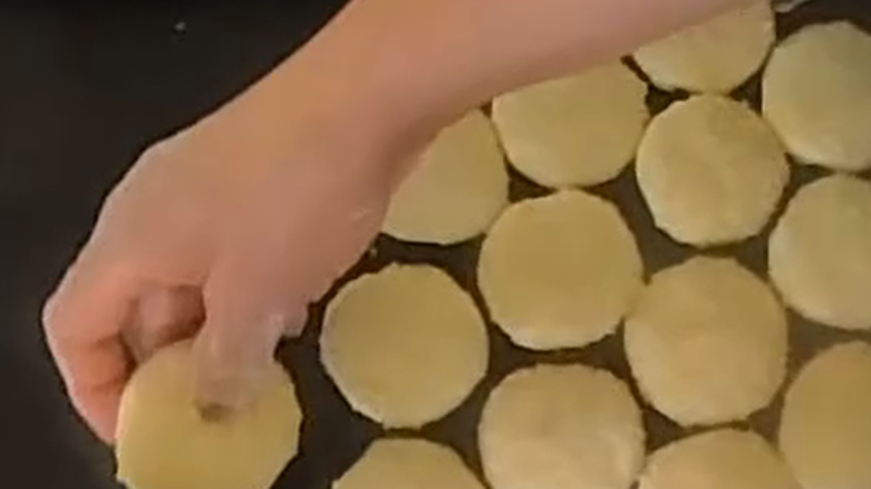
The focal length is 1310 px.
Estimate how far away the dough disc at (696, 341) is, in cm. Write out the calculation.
Edge pixels: (706, 256), (706, 426)
Real size ≈ 6.1 cm
Size in pixels = 426 - 256 = 170 px
Distance from the camera = focal length × real size / size in pixels = 1310 × 6.1 / 170 = 47.0 cm
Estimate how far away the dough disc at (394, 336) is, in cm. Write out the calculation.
Edge pixels: (318, 342), (489, 342)
Real size ≈ 6.3 cm
Size in pixels = 489 - 318 = 171 px
Distance from the camera = focal length × real size / size in pixels = 1310 × 6.3 / 171 = 48.3 cm
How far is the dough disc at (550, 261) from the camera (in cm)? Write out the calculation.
Edge pixels: (476, 270), (643, 270)
Real size ≈ 6.2 cm
Size in pixels = 643 - 476 = 167 px
Distance from the camera = focal length × real size / size in pixels = 1310 × 6.2 / 167 = 48.6 cm
